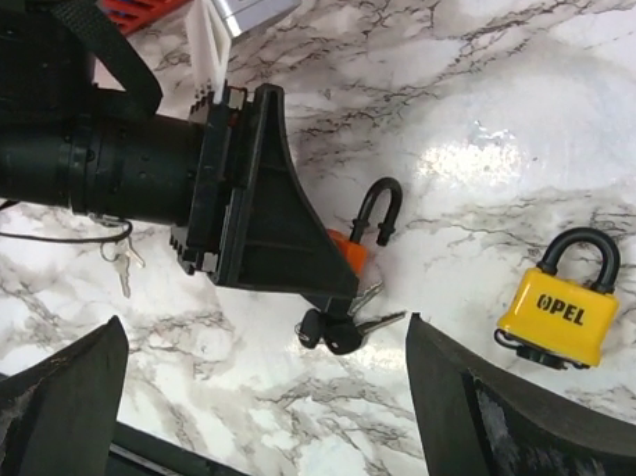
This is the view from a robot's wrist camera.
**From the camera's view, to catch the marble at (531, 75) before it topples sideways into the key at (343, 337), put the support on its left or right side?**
left

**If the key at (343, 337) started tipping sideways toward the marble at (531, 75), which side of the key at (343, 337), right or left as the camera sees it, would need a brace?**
right

